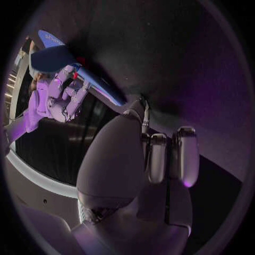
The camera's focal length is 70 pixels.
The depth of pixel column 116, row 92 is 16.0 centimeters.
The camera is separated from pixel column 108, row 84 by 14.2 centimeters.
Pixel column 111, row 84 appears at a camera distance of 14.0 centimeters.
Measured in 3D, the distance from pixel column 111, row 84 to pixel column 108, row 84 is 0.7 centimeters.
